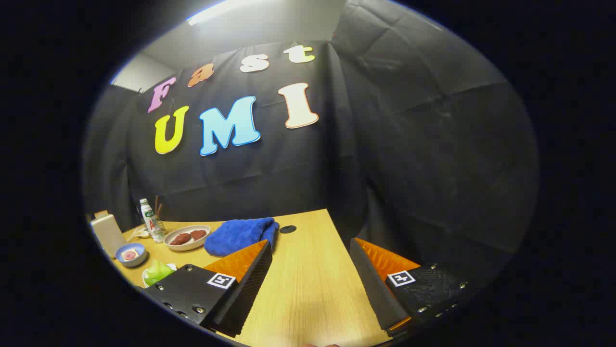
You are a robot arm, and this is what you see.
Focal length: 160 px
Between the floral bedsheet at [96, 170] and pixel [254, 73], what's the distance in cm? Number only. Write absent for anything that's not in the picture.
absent
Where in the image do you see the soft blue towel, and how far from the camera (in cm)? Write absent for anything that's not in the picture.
[240, 234], 33.3 centimeters
